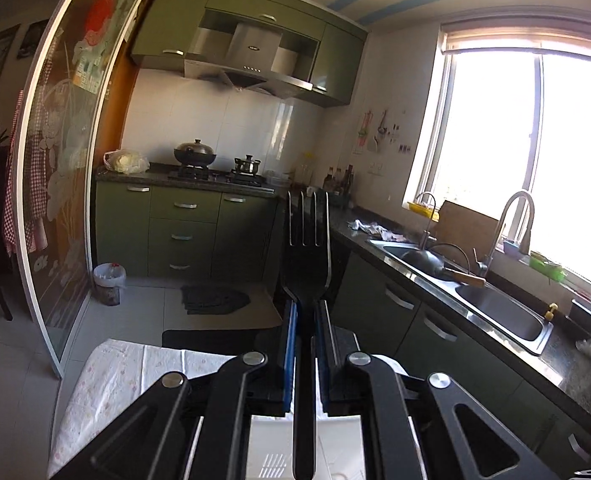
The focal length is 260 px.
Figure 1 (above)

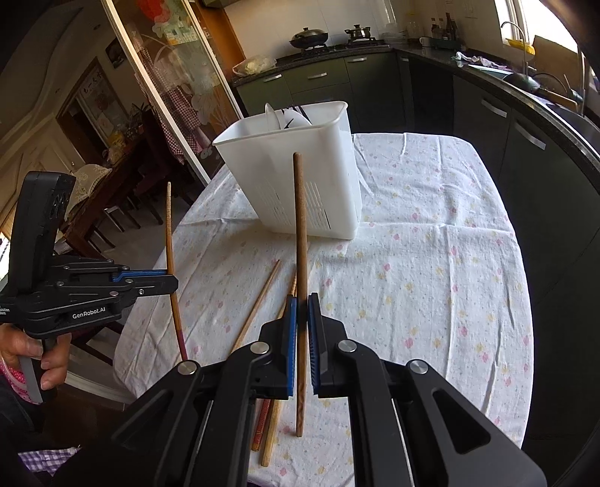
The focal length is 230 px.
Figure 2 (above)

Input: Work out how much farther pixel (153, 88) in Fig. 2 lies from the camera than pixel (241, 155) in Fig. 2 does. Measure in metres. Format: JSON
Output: {"answer_m": 0.5}
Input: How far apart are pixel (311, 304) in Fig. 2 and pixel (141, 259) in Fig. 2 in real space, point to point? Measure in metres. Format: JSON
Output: {"answer_m": 2.1}
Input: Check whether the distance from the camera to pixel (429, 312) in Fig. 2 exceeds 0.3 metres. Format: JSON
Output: {"answer": false}
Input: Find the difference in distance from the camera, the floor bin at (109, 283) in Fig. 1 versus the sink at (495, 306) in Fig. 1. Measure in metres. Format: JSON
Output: {"answer_m": 0.5}
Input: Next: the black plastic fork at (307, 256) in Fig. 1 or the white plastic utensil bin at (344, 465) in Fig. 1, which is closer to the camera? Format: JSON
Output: {"answer": "black plastic fork"}
